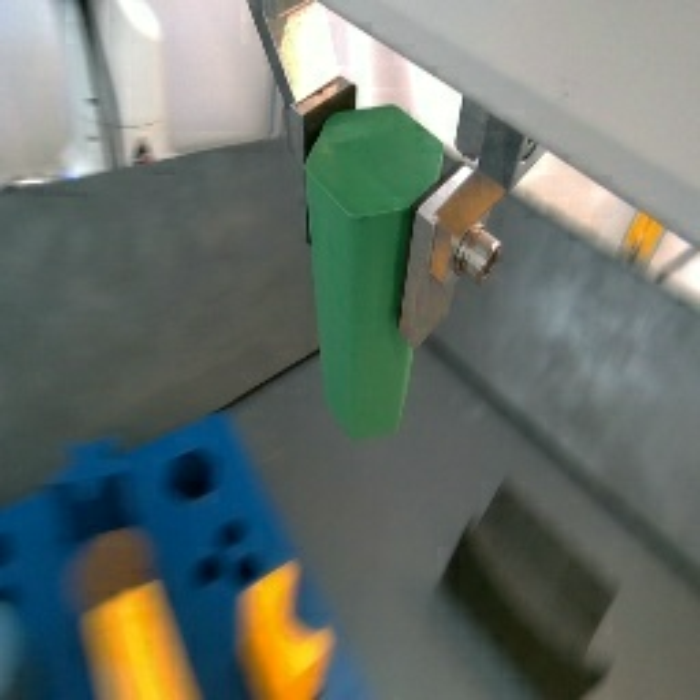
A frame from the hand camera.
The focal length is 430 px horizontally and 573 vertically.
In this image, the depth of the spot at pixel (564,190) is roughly 630 millimetres.
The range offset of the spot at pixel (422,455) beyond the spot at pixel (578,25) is 426 millimetres.
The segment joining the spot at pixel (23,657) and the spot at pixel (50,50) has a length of 838 millimetres.
